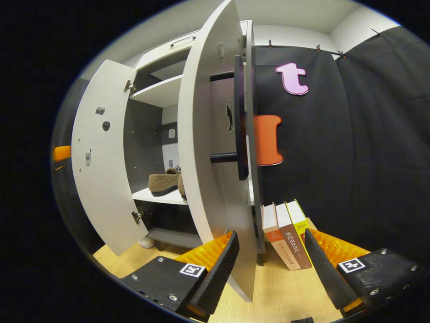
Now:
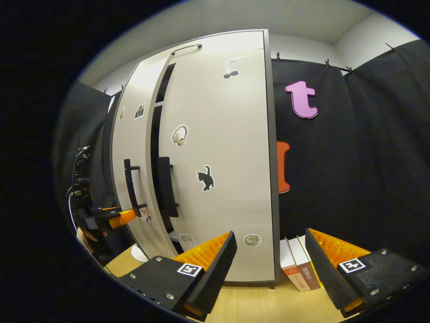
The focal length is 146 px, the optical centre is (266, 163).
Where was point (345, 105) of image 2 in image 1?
[335, 83]
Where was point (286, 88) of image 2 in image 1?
[276, 69]
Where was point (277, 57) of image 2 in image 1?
[269, 43]
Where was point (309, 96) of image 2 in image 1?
[299, 76]
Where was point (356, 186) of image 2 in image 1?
[350, 161]
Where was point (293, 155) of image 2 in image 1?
[284, 128]
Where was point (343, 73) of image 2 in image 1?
[334, 56]
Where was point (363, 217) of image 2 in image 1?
[360, 194]
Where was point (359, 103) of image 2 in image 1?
[350, 81]
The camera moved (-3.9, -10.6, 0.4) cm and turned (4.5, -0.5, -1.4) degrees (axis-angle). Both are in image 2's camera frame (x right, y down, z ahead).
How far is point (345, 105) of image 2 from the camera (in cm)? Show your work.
Same point in image 1: (335, 83)
Lens distortion: too large to triangulate
Depth: about 84.2 cm
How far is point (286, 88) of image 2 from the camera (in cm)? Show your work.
Same point in image 1: (276, 69)
Lens distortion: too large to triangulate
Depth: about 82.5 cm
